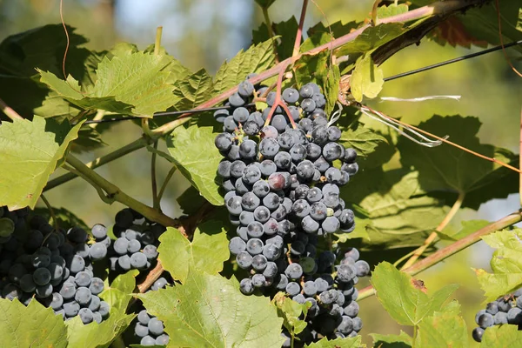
Question: how far apart the thin twig near column 437, row 230 and the grape stem near column 119, row 193
In mm, please.
Answer: about 288 mm

Question: Which of the grape stem near column 119, row 193 and the thin twig near column 437, row 230 is at the greater distance from the camera?
Answer: the thin twig

Question: Does the camera see the ripe grape bunch near column 290, row 203 at a greater distance than the green leaf near column 459, row 162? Write 1 for yes and 0 for no.
Answer: 0

Question: does the point at column 196, row 217 sit further than 300 mm away from the lens
Write 1 for yes and 0 for no.
Answer: 1

